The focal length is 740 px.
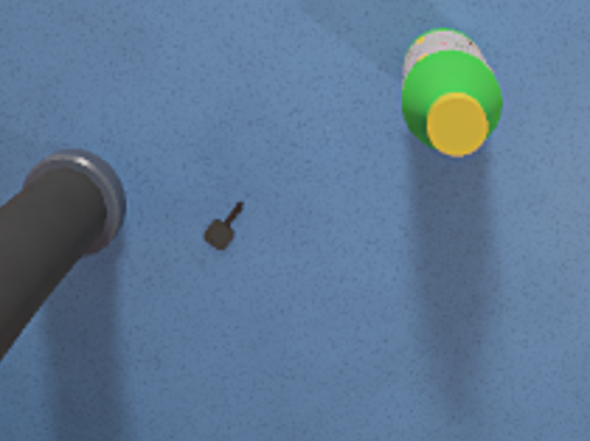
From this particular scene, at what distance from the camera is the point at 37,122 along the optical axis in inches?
23.02

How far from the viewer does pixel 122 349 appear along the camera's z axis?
656mm

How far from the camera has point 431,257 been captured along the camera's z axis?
0.580 meters

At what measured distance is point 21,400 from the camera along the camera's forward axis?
2.292 ft

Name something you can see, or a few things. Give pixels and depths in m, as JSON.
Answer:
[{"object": "bottle", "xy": [453, 80], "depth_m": 0.382}, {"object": "key", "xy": [223, 228], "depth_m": 0.593}]

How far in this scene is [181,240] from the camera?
60.6 cm

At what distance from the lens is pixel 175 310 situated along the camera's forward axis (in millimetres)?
632

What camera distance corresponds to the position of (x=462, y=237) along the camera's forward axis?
0.570m
